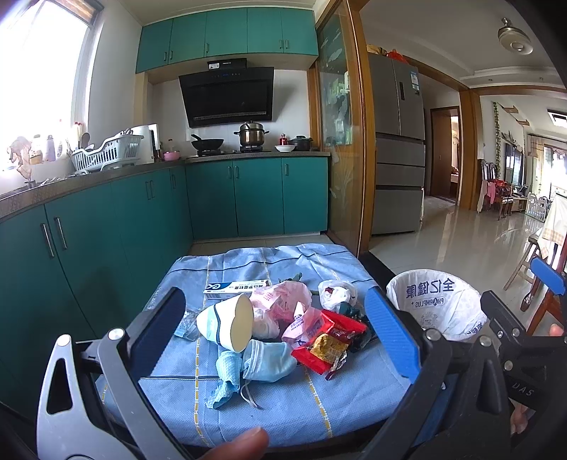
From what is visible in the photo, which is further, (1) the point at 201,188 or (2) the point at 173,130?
(2) the point at 173,130

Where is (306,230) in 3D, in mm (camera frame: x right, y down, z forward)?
(293, 25, 2041)

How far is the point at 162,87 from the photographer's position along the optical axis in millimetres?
1880

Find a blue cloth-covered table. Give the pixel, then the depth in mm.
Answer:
[284, 400], 218 mm

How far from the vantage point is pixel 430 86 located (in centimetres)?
273.3

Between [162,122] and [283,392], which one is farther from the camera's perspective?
[162,122]

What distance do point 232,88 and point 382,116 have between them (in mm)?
1418

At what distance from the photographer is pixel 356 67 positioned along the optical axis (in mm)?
1104

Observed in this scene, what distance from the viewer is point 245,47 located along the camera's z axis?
1.499 m

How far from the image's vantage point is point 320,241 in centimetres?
192.7

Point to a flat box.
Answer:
(236,288)

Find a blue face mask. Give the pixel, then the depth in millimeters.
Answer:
[269,359], 243 millimeters

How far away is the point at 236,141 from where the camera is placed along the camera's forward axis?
214.2 centimetres

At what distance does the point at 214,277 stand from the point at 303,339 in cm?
31.2

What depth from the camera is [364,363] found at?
0.261 metres

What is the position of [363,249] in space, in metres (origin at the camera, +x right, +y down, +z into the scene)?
(0.677, 0.168, 1.577)

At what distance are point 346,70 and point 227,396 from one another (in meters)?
1.848

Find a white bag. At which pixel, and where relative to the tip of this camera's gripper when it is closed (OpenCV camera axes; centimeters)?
(335, 295), offset (10.0, 7.8, 20.8)

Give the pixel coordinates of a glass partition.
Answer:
(340, 149)

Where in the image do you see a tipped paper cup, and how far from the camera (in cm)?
[227,327], 27.4 cm

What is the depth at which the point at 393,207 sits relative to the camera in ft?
6.217

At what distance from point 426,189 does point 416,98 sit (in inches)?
124.59

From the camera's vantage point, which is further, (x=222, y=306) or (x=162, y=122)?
(x=162, y=122)
